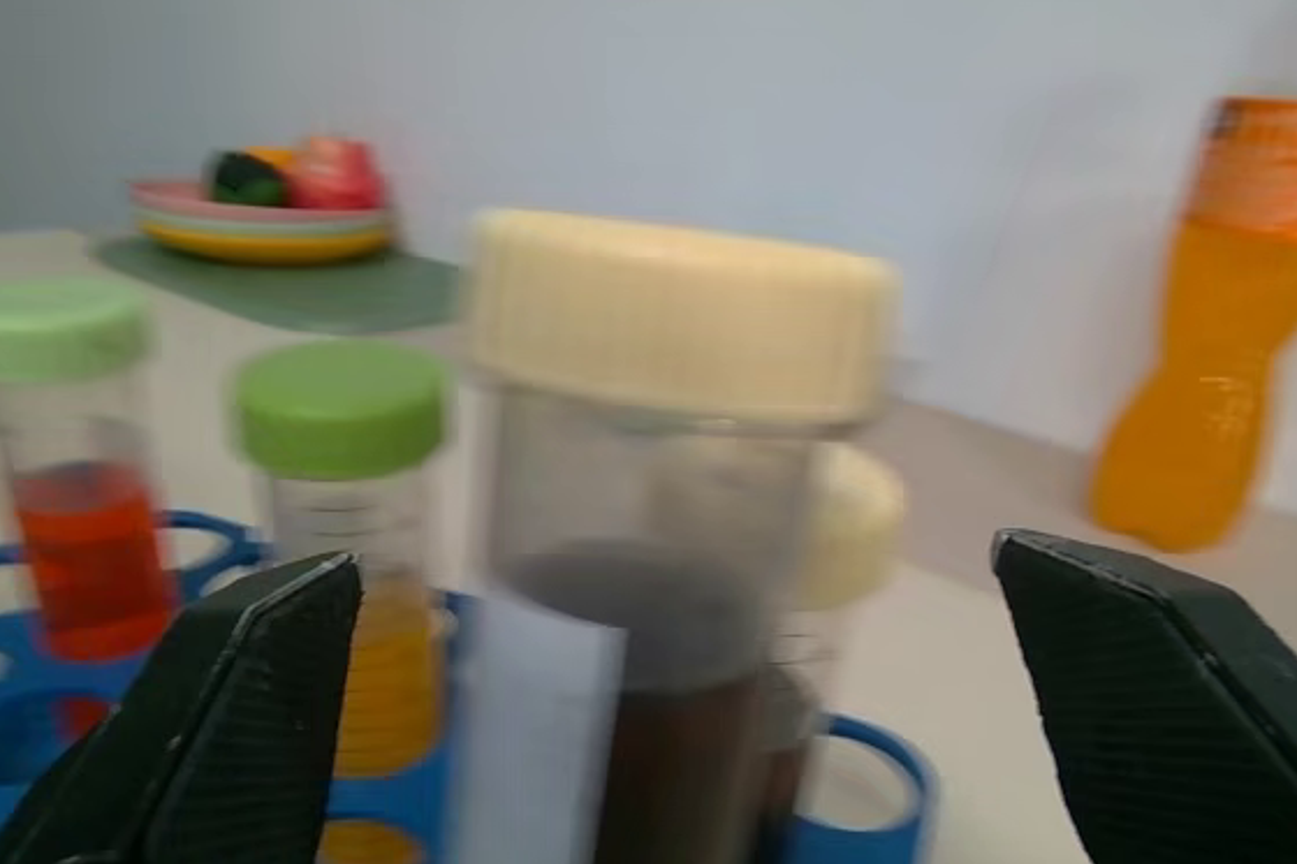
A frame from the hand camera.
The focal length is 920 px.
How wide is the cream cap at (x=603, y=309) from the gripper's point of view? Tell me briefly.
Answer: For the cream cap at (x=603, y=309), the width is 1.5 cm.
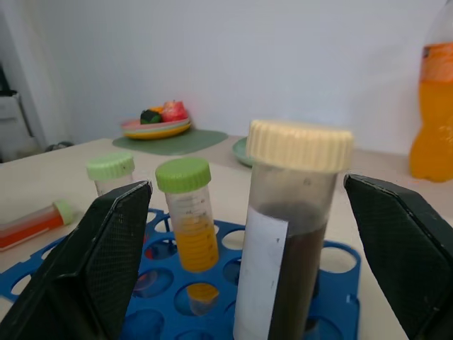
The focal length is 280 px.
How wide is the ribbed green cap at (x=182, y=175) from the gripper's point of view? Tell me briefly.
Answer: For the ribbed green cap at (x=182, y=175), the width is 3.3 cm.
